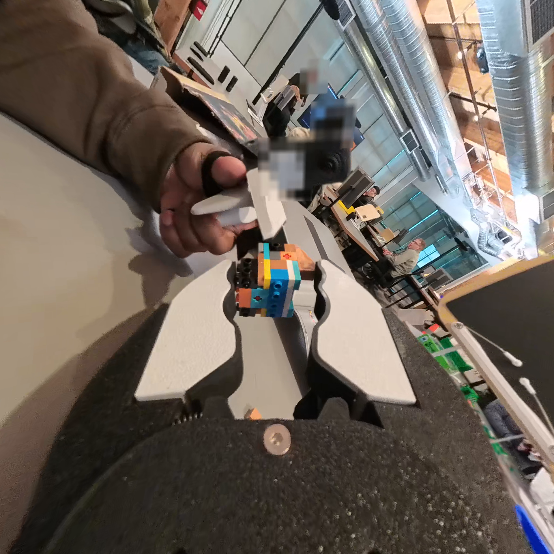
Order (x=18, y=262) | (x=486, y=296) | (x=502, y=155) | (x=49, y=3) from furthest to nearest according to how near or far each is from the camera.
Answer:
(x=502, y=155) > (x=486, y=296) > (x=49, y=3) > (x=18, y=262)

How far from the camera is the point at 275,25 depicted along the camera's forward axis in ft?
15.220

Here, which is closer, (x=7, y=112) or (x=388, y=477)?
(x=388, y=477)

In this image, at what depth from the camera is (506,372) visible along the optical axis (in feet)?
1.238

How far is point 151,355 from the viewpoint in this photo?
71mm

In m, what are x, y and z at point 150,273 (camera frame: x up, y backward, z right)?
(0.003, -0.218, -0.118)

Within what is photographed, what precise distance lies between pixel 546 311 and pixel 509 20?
2874 mm

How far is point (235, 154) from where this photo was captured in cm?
44.5

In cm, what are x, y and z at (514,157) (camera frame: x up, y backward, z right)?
(152.6, -297.3, 303.6)

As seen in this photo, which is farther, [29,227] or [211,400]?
[29,227]

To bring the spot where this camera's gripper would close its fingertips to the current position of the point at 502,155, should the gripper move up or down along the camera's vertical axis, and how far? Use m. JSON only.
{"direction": "up", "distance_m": 2.222}

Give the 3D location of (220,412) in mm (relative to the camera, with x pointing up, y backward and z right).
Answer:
(-34, -58, -14)

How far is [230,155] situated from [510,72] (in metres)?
3.481

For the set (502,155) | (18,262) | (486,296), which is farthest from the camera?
(502,155)

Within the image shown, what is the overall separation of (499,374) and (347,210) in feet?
10.488

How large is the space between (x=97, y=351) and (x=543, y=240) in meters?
6.204

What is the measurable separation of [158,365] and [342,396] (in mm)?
55

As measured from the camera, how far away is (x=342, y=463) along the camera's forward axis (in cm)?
4.7

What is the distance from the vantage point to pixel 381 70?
16.144ft

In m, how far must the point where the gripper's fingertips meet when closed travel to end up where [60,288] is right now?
0.149

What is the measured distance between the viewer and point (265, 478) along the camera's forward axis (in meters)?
0.044

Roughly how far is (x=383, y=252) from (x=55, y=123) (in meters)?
4.687

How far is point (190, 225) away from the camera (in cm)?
21.3

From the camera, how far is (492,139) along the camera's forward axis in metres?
4.304

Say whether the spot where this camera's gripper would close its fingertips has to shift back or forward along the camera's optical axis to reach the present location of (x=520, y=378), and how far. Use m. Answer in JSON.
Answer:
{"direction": "forward", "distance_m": 0.220}

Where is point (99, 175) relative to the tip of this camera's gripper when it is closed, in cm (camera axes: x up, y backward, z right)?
(9.7, -9.6, -18.4)

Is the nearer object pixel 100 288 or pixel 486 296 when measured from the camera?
pixel 100 288
